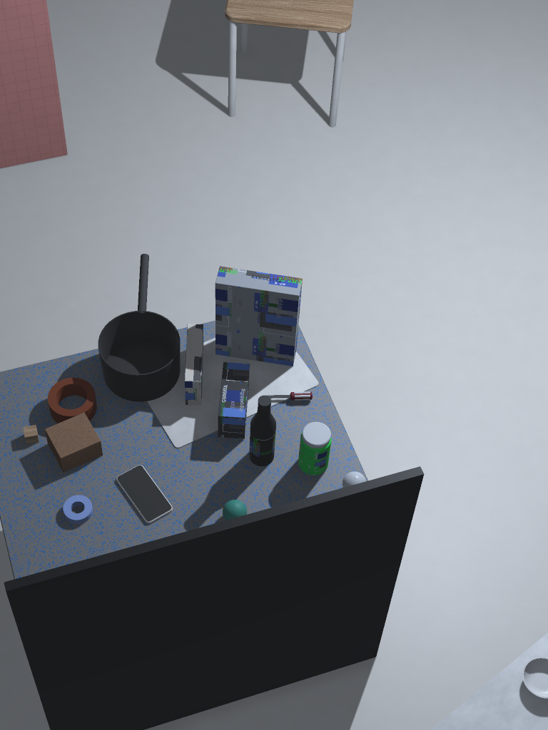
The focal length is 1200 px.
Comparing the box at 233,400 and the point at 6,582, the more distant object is the box at 233,400.
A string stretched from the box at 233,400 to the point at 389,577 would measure 0.56 m.
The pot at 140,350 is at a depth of 3.04 m.
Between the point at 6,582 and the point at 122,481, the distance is 0.56 m.
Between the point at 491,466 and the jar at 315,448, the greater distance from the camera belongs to the point at 491,466.
